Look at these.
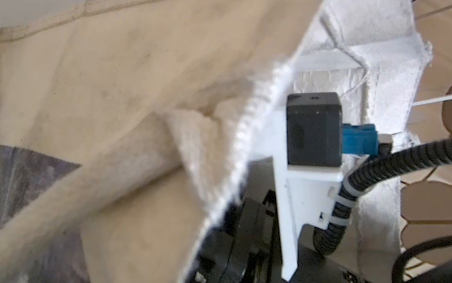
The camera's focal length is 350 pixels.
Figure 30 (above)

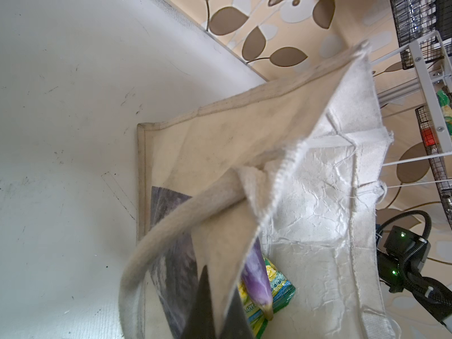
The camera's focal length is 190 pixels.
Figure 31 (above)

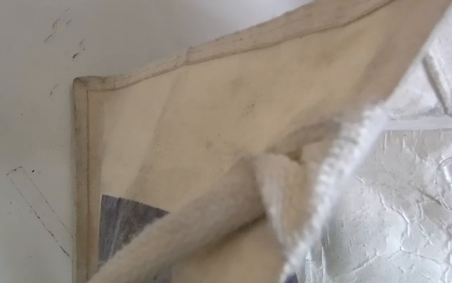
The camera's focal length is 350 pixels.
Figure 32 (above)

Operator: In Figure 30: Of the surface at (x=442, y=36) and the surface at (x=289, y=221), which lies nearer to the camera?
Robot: surface at (x=289, y=221)
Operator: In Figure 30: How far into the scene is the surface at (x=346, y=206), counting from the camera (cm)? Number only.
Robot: 22.8
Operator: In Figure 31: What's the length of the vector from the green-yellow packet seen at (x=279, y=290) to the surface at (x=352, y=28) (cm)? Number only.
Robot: 63.1
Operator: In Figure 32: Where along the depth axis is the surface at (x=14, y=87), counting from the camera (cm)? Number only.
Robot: 28.3
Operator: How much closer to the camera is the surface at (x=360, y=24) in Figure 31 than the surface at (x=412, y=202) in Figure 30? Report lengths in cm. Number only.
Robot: 34.8
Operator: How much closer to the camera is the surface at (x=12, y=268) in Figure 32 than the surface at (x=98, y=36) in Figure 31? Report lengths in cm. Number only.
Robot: 5.0
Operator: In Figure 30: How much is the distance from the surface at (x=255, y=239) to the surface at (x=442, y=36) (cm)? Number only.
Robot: 81.4
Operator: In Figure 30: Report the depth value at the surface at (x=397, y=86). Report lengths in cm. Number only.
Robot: 25.9
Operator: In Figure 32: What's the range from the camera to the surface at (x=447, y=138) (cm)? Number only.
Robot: 22.4
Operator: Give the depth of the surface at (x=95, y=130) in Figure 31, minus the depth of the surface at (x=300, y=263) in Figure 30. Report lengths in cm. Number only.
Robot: 4.7
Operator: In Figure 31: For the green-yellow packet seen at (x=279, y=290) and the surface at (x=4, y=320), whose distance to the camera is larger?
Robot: green-yellow packet seen at (x=279, y=290)
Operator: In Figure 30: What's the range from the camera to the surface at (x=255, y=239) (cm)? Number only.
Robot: 21.2
